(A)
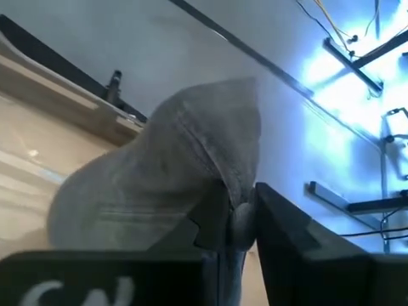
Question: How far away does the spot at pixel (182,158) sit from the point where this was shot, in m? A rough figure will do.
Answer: 0.12 m

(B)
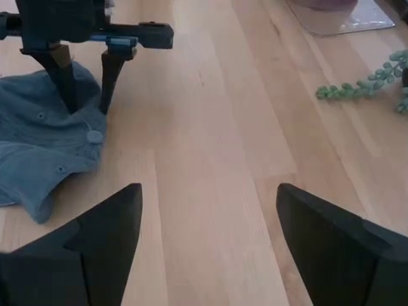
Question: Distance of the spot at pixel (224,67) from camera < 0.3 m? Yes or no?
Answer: No

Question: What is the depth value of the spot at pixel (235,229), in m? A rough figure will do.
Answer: 0.25 m

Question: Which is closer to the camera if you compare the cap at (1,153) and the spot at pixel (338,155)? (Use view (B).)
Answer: The cap at (1,153)

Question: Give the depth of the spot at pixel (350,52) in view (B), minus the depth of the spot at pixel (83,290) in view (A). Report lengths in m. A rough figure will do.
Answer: 0.35 m

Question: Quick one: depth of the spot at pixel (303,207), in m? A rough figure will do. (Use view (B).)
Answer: 0.09 m

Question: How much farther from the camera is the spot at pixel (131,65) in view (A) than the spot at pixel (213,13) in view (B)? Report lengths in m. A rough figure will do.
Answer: 0.92 m

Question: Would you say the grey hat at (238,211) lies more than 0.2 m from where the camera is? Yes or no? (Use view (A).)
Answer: No

